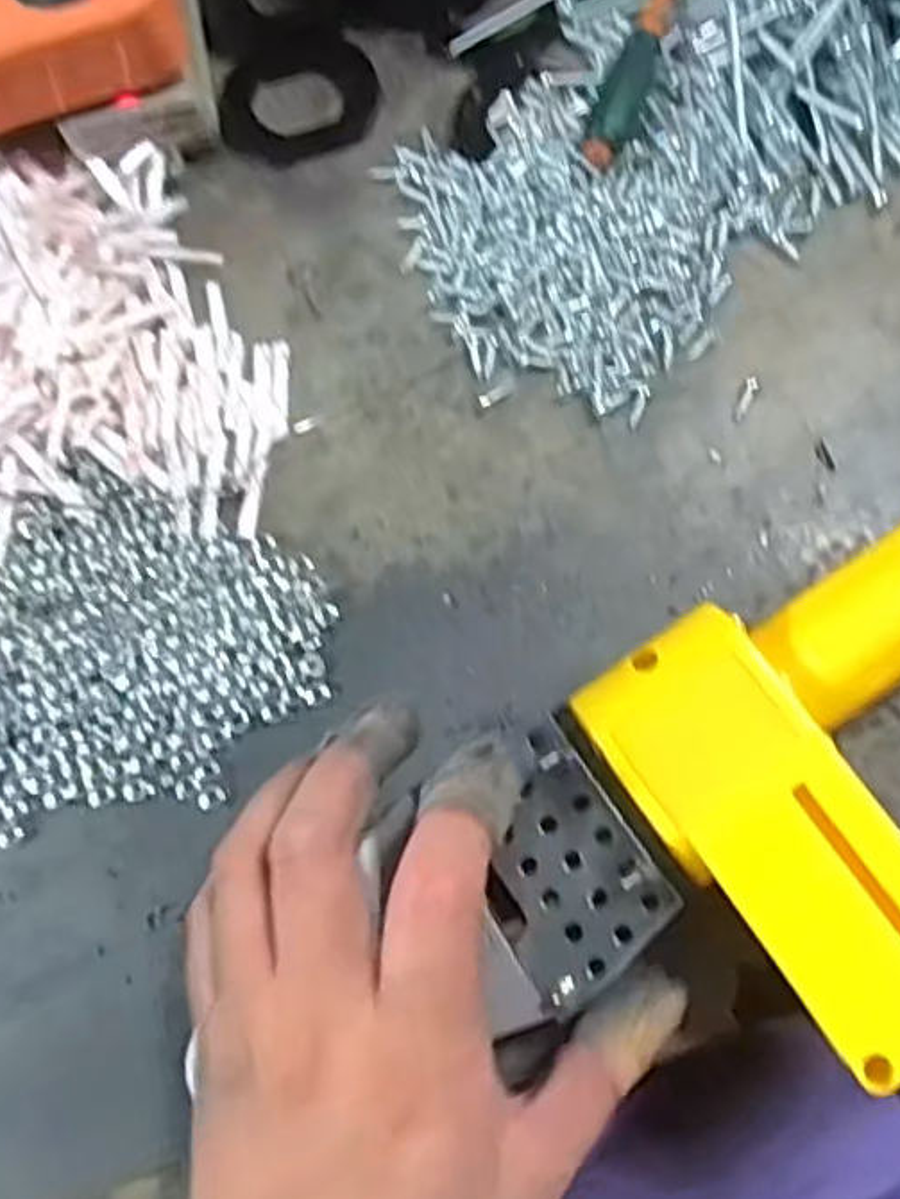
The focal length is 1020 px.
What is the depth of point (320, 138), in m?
0.377
